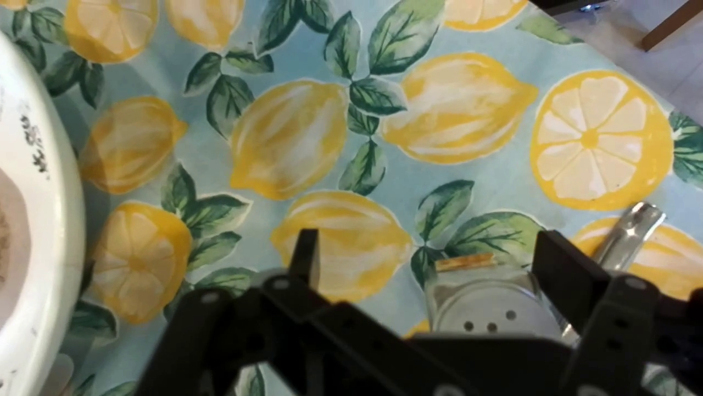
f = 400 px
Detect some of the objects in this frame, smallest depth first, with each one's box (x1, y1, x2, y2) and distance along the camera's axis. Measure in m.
glass salt shaker: [425, 254, 566, 340], 0.131 m
silver metal utensil: [562, 202, 666, 344], 0.215 m
white plate: [0, 34, 85, 396], 0.269 m

